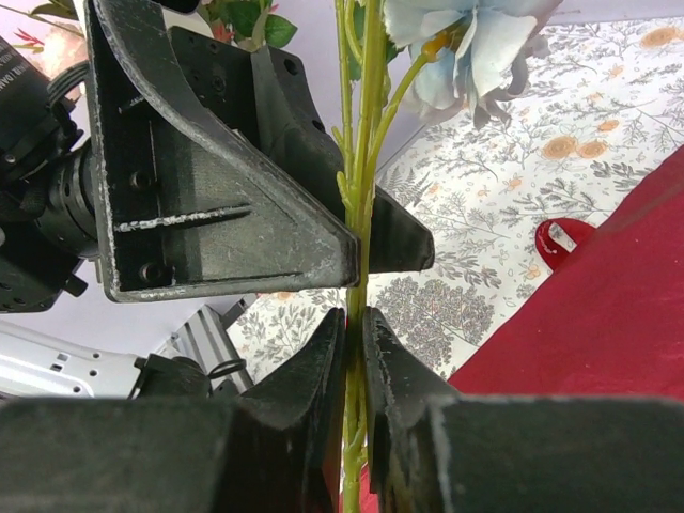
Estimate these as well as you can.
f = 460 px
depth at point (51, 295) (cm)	25.4
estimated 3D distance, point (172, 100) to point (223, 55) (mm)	63
